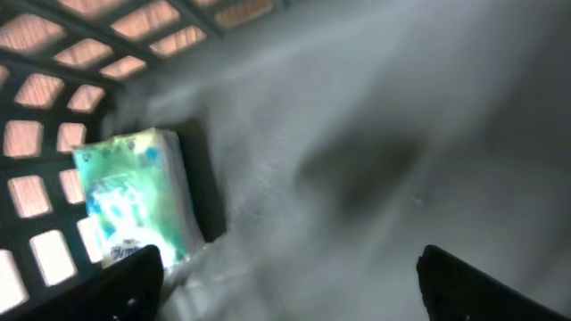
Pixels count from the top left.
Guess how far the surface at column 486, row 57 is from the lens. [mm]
Approx. 134 mm.
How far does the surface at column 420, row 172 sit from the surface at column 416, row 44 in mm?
Approx. 63 mm.
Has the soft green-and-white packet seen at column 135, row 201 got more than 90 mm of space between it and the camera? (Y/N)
Y.
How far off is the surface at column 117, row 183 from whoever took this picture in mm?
Approx. 144 mm.
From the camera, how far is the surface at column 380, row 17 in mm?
Approx. 140 mm.
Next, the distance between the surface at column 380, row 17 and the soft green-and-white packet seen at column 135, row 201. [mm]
Approx. 151 mm.
